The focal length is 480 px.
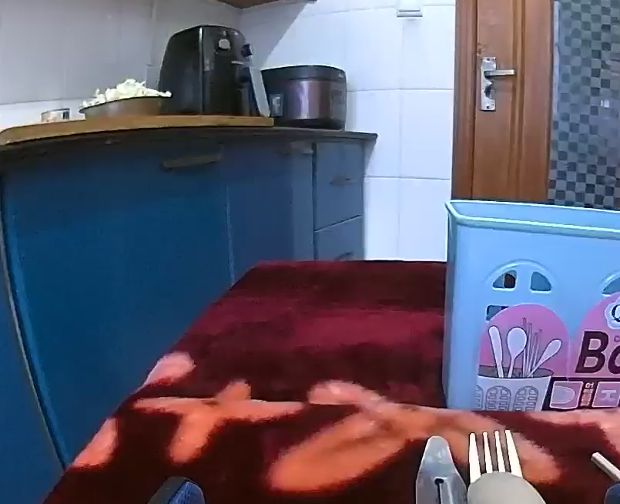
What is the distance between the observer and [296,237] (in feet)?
3.861

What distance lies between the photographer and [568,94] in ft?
4.130

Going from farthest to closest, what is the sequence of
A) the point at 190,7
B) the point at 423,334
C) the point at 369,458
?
the point at 190,7 → the point at 423,334 → the point at 369,458

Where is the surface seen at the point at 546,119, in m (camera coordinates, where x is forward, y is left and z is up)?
(1.301, -0.697, 0.437)

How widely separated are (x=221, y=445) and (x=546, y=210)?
0.776 ft

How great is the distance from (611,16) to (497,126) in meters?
0.543

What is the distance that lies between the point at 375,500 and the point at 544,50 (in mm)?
1476

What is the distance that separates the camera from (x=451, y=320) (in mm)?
254

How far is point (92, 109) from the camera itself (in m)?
0.902

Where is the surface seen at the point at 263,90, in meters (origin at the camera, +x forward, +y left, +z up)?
(1.148, 0.129, 0.406)

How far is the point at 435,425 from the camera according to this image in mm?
230

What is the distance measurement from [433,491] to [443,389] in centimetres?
12.0

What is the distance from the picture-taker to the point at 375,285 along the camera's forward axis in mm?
483

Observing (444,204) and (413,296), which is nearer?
(413,296)

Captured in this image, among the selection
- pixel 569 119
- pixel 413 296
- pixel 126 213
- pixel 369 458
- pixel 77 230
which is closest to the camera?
pixel 369 458

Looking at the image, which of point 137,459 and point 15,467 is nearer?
point 137,459

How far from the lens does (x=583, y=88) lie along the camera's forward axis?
4.048 feet

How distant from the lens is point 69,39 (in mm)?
1027

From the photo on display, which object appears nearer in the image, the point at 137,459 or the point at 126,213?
the point at 137,459

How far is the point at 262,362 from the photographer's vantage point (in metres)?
0.334

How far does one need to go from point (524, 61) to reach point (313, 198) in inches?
30.90

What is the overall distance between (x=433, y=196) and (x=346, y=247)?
1.082 feet

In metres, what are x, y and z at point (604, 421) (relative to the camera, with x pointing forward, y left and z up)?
(0.214, -0.162, -0.090)
